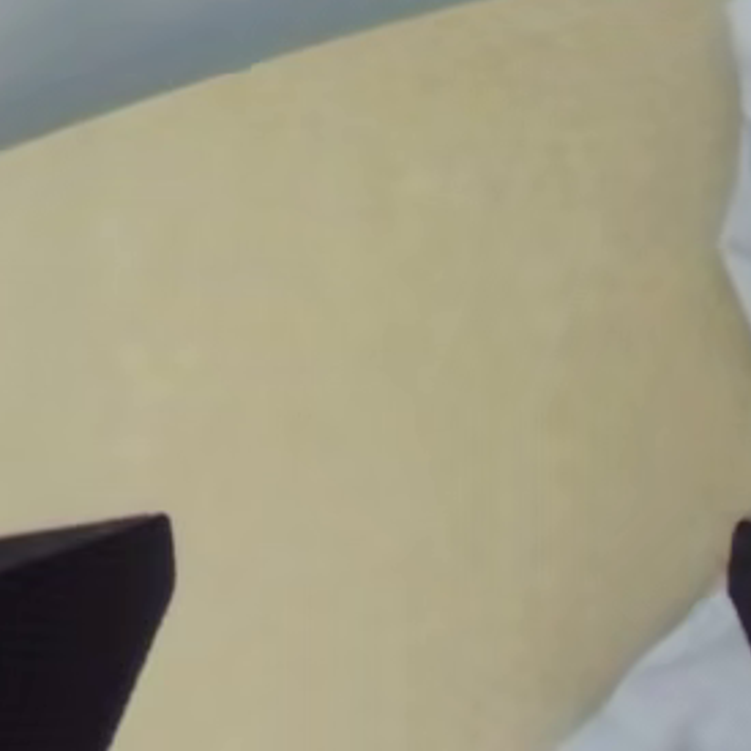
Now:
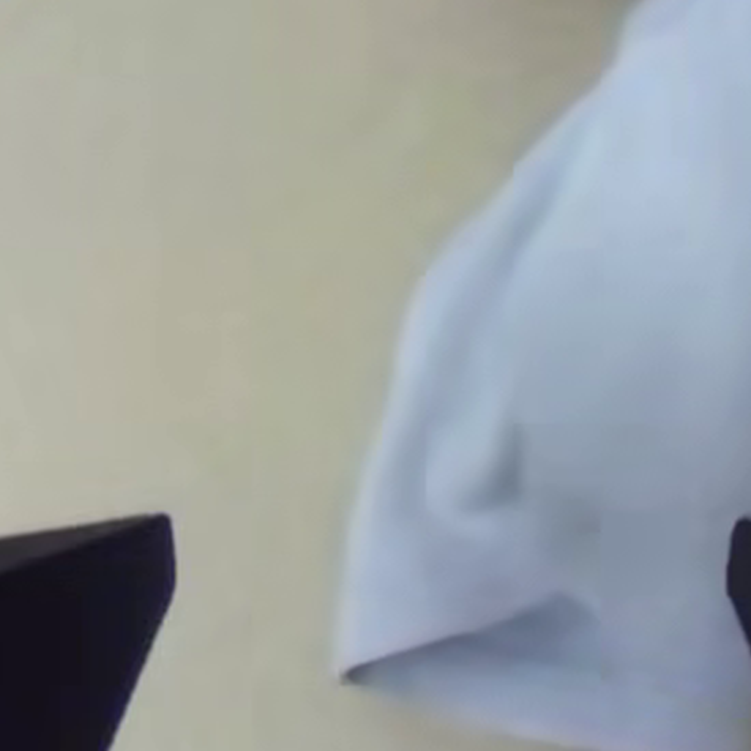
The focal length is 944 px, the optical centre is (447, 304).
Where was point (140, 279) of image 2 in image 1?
[589, 507]
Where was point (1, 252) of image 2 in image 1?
[422, 382]
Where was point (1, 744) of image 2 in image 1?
on the gripper
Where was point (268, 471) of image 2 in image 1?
[675, 747]
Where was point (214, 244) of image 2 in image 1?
[675, 510]
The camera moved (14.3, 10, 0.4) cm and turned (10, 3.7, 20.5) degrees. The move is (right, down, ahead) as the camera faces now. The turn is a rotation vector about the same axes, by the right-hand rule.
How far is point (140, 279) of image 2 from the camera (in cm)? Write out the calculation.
Same point in image 1: (589, 507)
Lens distortion: too large to triangulate
Depth ≈ 26.5 cm
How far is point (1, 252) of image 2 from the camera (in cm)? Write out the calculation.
Same point in image 1: (422, 382)
Lens distortion: too large to triangulate
Depth ≈ 29.4 cm
